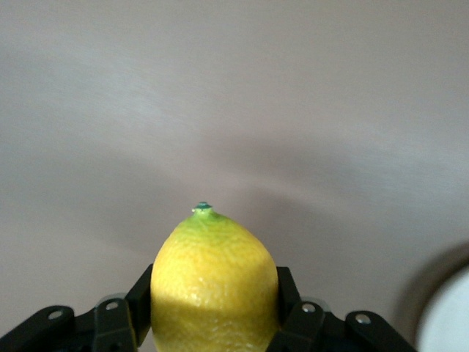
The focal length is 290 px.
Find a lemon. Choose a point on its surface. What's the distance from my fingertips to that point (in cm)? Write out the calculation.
Where the fingertips would meet: pixel (218, 286), depth ≈ 16.4 cm
Lemon: pixel (214, 290), depth ≈ 10.9 cm
Forward = object depth − fingertip depth = 10.9 − 16.4 = -5.5 cm
Right of the fingertips ≈ 0.2 cm
Down from the fingertips ≈ -2.0 cm
Total distance = √(forward² + right² + down²) = √((-5.5)² + 0.2² + (-2.0)²) = 5.9 cm
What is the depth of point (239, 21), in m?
0.24
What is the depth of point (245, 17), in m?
0.24
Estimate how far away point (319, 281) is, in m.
0.28
